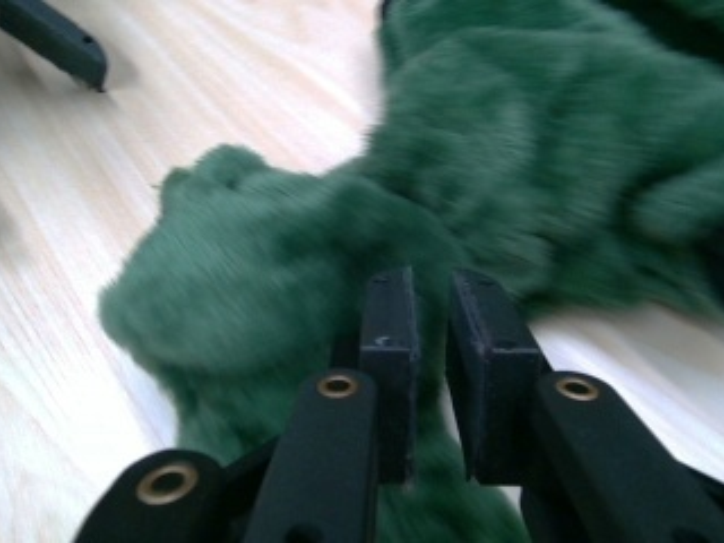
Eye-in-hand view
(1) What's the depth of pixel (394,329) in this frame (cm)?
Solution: 8cm
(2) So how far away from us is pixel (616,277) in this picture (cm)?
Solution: 13cm
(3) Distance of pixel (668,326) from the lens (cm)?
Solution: 14cm
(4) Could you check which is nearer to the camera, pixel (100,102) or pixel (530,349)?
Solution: pixel (530,349)
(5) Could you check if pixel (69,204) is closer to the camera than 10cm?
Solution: no
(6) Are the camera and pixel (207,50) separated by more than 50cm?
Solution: no
